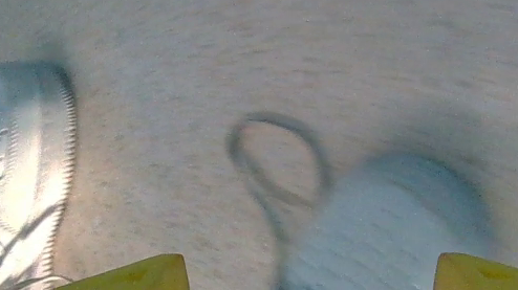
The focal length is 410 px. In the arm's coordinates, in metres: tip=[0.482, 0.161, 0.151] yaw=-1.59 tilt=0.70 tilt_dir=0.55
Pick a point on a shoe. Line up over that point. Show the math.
Shoe: at (22, 128)
Where the gripper would land: (395, 227)
Offset right in the image ≈ -0.282 m
Offset up in the image ≈ 0.058 m
Image right, in the arm's axes = (cos(yaw), sin(yaw)) = (cos(-1.59), sin(-1.59)) = (-0.019, -1.000)
Image up, in the arm's axes = (-sin(yaw), cos(yaw)) = (1.000, -0.019)
Move = offset right × image right + offset up × image up = -0.282 × (-0.019, -1.000) + 0.058 × (1.000, -0.019) = (0.063, 0.281) m
Goal = tip + move = (0.482, 0.161) + (0.063, 0.281) = (0.545, 0.442) m
Distance to move = √(0.063² + 0.281²) = 0.288 m
Lined up before moving (within 0.02 m)? 0.288 ≥ 0.02, so no
